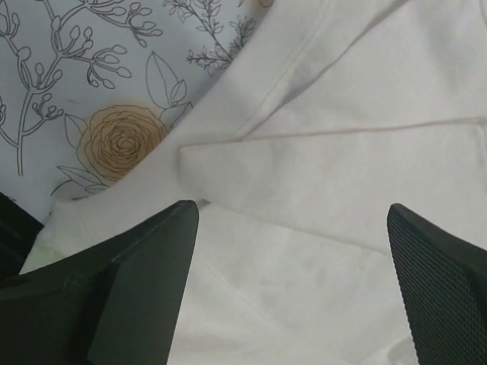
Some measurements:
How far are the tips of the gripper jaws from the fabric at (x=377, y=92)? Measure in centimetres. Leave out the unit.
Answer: 10.0
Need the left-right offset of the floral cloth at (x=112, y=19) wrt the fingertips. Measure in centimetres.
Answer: left: 7.4
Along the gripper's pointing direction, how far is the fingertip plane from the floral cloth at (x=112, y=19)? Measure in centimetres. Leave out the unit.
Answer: 6.9
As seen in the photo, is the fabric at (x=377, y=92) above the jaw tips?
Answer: yes
